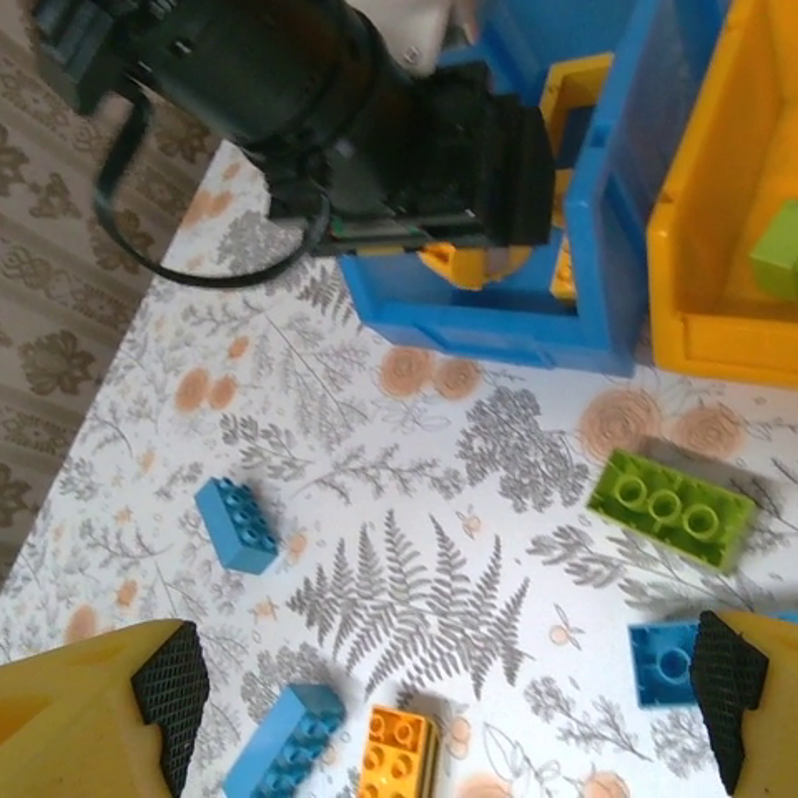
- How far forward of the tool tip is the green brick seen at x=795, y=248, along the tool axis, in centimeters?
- Around 20.6 centimeters to go.
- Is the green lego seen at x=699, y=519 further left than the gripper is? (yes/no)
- No.
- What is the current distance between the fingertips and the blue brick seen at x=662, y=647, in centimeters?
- I'd put it at 19.7 centimeters.
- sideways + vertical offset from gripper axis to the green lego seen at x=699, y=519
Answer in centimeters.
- The gripper should go 10.8 centimeters to the right and 8.8 centimeters down.
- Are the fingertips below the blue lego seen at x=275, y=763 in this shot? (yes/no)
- No.
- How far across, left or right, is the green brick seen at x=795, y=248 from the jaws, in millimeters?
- Roughly 152 millimeters to the right.
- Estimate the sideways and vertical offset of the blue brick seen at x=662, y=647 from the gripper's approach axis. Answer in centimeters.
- In the tool frame, pointing the fingers straight at the blue brick seen at x=662, y=647 calls for a shift of 8.8 centimeters to the right and 12.7 centimeters down.
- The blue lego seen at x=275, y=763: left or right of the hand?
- My answer: left.
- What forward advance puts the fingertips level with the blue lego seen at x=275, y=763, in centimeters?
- 14.6 centimeters in the pointing direction.
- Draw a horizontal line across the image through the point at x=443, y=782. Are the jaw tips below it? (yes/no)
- No.
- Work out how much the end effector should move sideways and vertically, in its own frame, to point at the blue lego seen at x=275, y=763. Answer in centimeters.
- To center the blue lego seen at x=275, y=763 on the tool axis, the gripper moves 8.3 centimeters to the left and 23.1 centimeters down.
